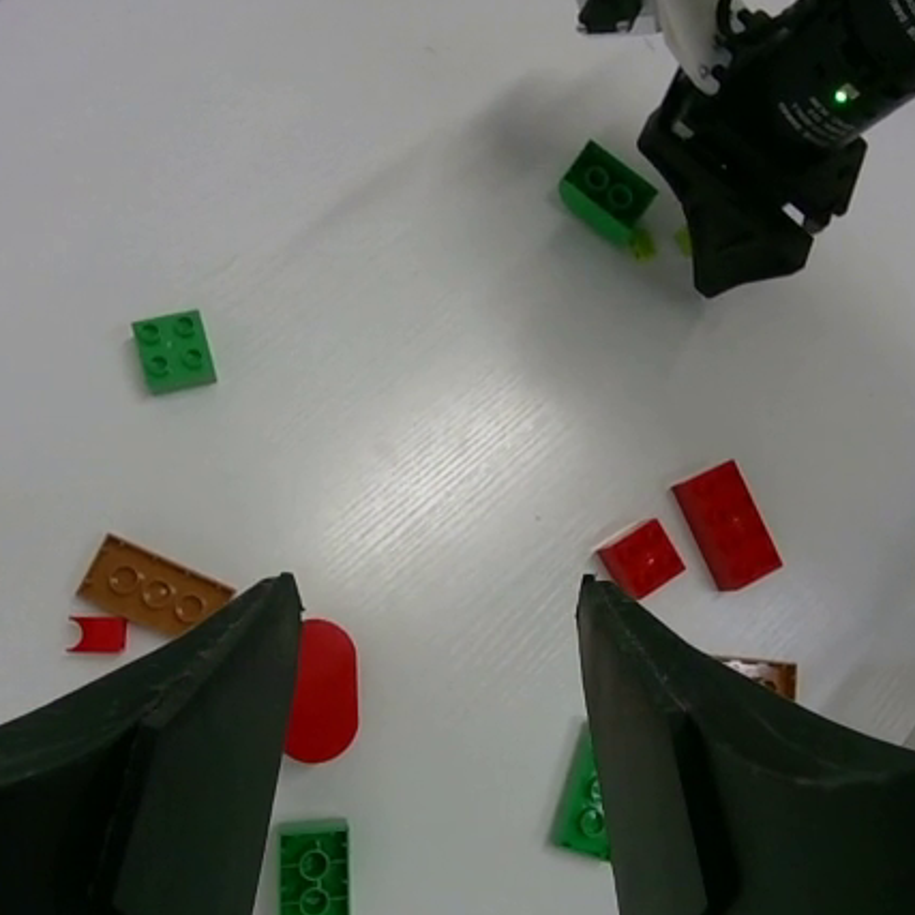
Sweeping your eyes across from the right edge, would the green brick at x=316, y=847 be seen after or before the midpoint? after
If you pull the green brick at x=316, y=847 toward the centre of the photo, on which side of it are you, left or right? right
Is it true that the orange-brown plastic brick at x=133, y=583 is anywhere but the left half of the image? no
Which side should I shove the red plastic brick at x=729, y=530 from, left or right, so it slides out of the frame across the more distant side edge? right
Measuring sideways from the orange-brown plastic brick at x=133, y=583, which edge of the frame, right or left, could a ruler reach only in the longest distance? right
